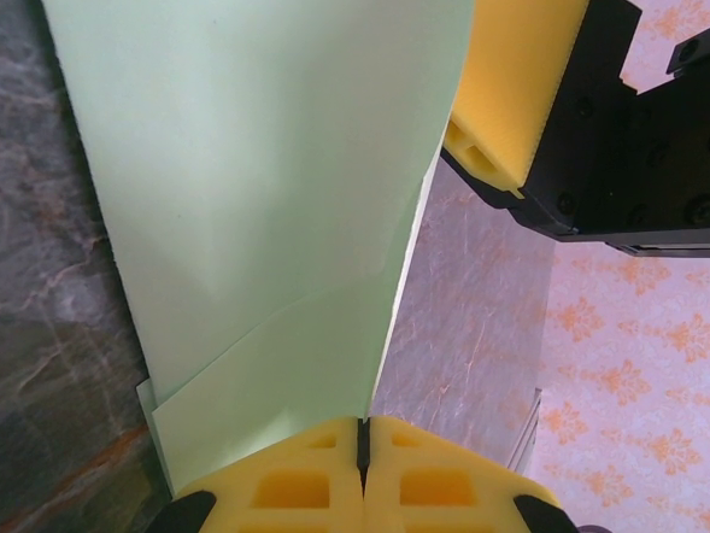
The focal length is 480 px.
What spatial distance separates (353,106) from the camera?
0.088 meters

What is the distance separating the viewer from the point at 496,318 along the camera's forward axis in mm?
308

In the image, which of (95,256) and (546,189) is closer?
(95,256)

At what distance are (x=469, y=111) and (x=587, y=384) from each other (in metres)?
0.595

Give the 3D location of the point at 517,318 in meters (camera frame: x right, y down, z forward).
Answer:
(0.133, 0.043, 0.387)

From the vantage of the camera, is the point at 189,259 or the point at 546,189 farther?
the point at 546,189

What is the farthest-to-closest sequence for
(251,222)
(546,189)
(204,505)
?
(546,189), (251,222), (204,505)

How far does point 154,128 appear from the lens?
0.067 m

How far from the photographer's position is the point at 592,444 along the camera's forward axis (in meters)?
0.612

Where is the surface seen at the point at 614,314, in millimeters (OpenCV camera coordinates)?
(323, 59, 585)

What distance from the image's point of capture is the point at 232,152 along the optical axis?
77 mm

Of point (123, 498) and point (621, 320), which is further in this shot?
point (621, 320)

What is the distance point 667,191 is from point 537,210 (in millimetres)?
31

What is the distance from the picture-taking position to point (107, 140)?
0.204 feet

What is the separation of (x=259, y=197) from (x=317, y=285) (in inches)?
0.84

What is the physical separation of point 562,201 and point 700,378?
0.568 meters

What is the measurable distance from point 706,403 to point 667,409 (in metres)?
0.041

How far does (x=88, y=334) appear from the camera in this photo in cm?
6.6

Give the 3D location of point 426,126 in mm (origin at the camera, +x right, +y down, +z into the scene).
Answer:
(14, -28, 93)

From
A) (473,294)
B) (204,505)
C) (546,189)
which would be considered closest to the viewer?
(204,505)

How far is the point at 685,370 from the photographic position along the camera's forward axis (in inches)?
21.85

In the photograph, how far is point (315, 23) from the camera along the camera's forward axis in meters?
0.081

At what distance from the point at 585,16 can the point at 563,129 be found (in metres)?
0.029
